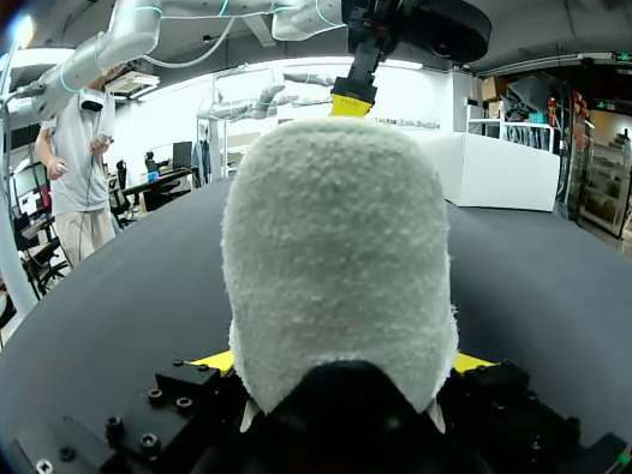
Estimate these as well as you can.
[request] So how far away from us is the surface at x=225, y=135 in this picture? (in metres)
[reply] 1.95m
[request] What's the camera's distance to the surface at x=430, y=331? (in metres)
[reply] 0.06m
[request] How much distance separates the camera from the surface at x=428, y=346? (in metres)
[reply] 0.06m
